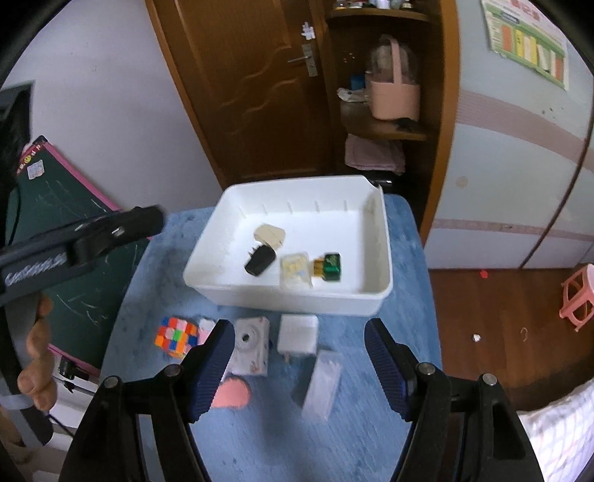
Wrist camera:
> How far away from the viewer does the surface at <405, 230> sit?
405 millimetres
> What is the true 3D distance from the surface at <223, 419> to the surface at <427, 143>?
864 millimetres
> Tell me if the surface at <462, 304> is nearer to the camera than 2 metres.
yes
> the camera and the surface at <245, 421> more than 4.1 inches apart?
yes
